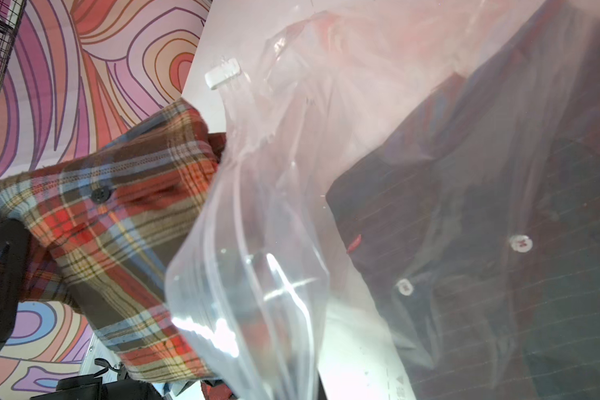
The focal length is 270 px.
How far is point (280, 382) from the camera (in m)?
0.079
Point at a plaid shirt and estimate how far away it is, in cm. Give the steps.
Location: (106, 227)
Edges: (73, 310), (187, 103)
Apparent size = √((187 - 73)² + (310 - 103)²) = 236 px
Physical size ≈ 18.6 cm
Distance = focal length × physical size / apparent size = 270 × 18.6 / 236 = 21.3 cm
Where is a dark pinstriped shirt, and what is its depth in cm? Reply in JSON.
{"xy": [554, 268], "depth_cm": 17.4}
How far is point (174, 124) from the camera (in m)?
0.207
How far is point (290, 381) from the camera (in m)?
0.080
